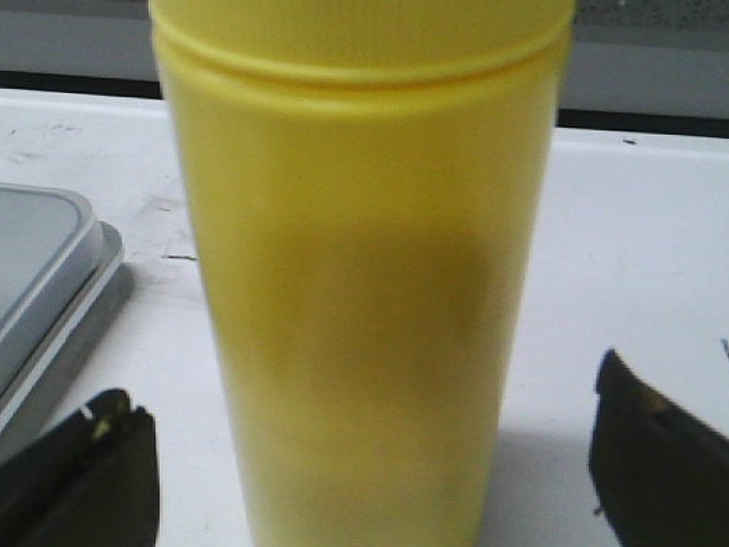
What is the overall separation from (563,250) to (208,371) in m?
0.152

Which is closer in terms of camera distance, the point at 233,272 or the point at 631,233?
the point at 233,272

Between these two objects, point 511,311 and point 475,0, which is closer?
point 475,0

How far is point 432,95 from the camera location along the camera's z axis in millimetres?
87

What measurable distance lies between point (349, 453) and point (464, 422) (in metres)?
0.025

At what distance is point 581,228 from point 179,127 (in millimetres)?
231

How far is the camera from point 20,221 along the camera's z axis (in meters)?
0.239

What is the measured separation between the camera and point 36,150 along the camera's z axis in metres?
0.345

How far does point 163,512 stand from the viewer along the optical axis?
0.197m

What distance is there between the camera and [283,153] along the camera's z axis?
0.091 metres

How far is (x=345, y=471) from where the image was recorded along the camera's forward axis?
5.43 inches

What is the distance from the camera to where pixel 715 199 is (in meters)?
0.314

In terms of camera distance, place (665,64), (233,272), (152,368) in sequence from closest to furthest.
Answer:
(233,272), (152,368), (665,64)

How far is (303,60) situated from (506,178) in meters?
0.038

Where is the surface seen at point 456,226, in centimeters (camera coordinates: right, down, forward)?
(1.4, -0.7, 10.2)

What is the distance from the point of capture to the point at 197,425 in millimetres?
219

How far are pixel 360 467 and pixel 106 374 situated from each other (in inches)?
5.18

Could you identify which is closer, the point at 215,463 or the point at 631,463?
the point at 631,463

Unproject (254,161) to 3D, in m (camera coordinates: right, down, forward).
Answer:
(-0.015, -0.015, 0.094)

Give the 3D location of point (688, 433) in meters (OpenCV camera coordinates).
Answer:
(0.042, 0.021, 0.091)

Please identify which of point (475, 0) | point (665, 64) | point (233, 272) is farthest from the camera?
point (665, 64)

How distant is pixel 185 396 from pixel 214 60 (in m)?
0.161

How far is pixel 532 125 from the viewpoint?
0.105m
